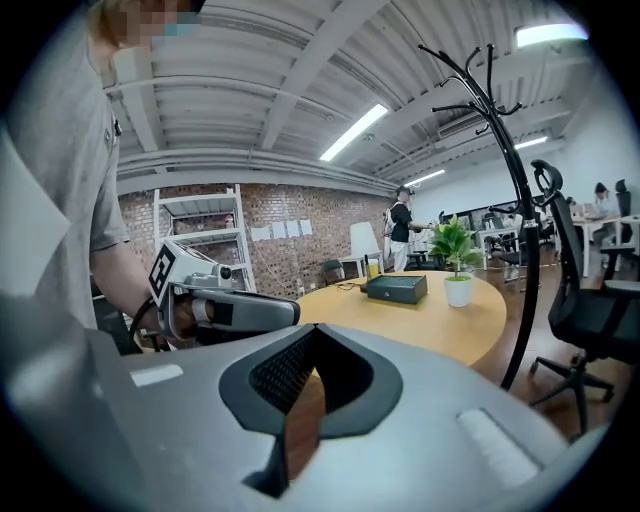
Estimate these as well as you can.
(1) Which is nearest the camera out of pixel 406,265 and pixel 442,251?
[A] pixel 406,265
[B] pixel 442,251
Solution: B
(2) Now determine: pixel 362,173 or pixel 267,182, which is farther from the camera?
[A] pixel 362,173
[B] pixel 267,182
Solution: A
(3) What's the z-distance of pixel 208,213 from the camera?
[A] 6 feet
[B] 16 feet
[C] 25 feet
[D] 10 feet
Solution: A
(4) I'd like the distance from the camera to pixel 311,277.
[A] 18 feet
[B] 67 feet
[C] 10 feet
[D] 35 feet
Solution: C
(5) how far is it pixel 406,265 to pixel 362,173
[A] 5 feet
[B] 8 feet
Solution: B
